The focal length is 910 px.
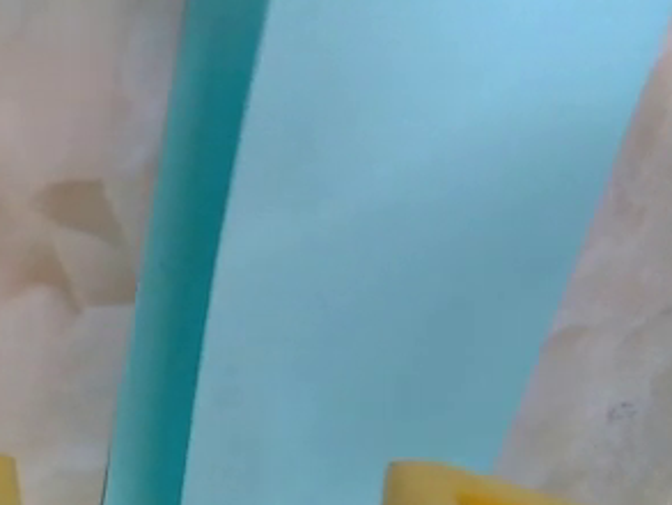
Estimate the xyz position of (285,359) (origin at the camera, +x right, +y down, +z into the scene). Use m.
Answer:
(-0.009, 0.018, 0.153)

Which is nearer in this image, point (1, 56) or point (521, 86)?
point (1, 56)

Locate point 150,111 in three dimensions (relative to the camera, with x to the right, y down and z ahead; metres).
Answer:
(-0.024, -0.018, 0.115)

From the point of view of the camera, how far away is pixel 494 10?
5.66 inches

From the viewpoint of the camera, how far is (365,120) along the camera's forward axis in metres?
0.14

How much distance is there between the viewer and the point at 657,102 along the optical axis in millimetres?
193

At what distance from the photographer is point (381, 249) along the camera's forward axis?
0.15 meters

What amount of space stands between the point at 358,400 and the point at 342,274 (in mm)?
31

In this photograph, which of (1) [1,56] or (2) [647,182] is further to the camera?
(2) [647,182]

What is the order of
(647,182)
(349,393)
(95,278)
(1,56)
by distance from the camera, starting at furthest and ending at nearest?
1. (647,182)
2. (349,393)
3. (95,278)
4. (1,56)

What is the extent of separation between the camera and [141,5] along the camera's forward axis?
0.352ft

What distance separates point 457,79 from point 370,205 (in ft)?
0.08

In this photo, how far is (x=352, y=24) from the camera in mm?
127

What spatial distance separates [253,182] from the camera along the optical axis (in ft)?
0.42

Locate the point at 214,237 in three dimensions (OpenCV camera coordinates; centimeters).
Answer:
(-1.8, -0.2, 13.3)

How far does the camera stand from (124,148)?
11.5 centimetres

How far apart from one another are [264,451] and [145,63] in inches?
3.06

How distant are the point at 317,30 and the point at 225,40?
0.045 feet

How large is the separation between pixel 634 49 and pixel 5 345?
0.12 m

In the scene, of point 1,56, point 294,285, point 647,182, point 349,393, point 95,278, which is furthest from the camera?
point 647,182

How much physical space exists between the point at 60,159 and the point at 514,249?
99mm

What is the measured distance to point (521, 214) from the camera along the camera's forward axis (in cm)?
17.7

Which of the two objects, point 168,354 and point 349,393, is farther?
point 349,393
